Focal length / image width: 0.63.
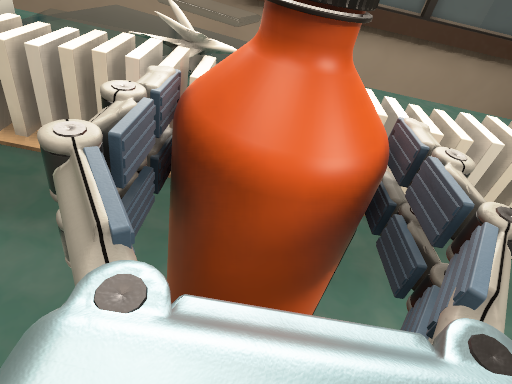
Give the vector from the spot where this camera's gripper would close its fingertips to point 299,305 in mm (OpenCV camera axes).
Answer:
(10, 72, 12)

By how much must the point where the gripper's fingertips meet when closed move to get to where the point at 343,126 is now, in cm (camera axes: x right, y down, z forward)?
(2.0, -0.5, -3.3)

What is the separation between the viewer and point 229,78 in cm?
11.9

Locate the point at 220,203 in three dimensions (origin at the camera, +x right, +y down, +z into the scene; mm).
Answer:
(-13, 4, 121)

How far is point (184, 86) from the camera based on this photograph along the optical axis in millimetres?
450

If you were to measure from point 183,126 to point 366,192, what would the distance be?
0.240ft

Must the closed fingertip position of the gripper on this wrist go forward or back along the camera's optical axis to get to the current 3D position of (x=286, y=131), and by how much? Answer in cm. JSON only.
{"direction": "back", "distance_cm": 3.9}

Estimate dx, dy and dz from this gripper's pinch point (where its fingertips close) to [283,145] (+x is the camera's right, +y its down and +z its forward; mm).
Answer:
(-2, 2, -39)

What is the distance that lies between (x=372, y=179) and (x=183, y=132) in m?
0.07

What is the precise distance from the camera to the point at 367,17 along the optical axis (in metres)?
0.11

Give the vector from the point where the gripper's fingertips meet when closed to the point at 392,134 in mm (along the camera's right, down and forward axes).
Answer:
(51, -8, 0)

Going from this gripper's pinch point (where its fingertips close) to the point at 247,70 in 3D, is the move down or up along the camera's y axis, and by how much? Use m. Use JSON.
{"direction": "up", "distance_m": 0.026}

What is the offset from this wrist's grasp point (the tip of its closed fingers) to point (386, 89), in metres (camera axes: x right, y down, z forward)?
(0.737, -0.570, 1.742)

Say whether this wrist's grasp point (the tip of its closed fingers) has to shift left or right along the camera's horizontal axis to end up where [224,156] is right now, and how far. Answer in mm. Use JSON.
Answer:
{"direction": "left", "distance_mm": 21}

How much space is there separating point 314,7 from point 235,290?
11.3cm

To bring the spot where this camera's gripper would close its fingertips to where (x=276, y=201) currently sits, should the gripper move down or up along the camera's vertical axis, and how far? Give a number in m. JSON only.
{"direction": "down", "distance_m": 0.021}

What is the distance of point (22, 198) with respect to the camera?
1.147ft

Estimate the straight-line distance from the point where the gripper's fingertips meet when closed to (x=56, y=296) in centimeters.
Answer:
24.0

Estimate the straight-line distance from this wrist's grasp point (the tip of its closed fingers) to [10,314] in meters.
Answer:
0.25

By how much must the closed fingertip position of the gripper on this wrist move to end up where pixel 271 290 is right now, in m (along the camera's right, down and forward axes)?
(-0.004, 0.060, -0.004)
